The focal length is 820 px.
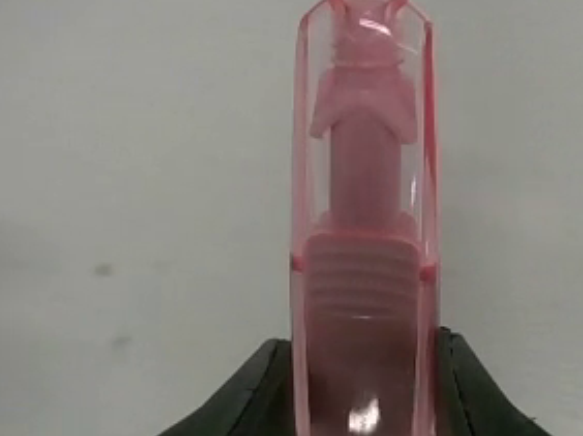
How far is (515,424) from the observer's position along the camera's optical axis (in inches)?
3.74

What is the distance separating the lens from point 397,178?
0.133 meters

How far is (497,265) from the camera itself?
245 mm

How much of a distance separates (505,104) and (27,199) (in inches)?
7.22

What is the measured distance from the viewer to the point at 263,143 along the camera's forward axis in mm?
275

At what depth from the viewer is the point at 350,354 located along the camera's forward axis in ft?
0.445

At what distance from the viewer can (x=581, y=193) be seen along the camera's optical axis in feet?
0.761

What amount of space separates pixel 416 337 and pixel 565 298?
119 mm

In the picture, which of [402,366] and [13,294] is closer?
[402,366]

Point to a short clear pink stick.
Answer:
[364,242]

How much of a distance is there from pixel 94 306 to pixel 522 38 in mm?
182

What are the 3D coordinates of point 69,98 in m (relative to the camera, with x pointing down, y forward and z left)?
(-0.043, 0.307, 0.079)

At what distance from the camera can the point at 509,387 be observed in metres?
0.248

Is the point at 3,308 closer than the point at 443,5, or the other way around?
the point at 443,5

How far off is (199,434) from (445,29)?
0.582 ft

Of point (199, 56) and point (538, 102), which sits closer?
point (538, 102)

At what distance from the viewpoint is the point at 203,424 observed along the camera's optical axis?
0.334ft

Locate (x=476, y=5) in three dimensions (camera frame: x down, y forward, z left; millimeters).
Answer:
(-63, 239, -55)
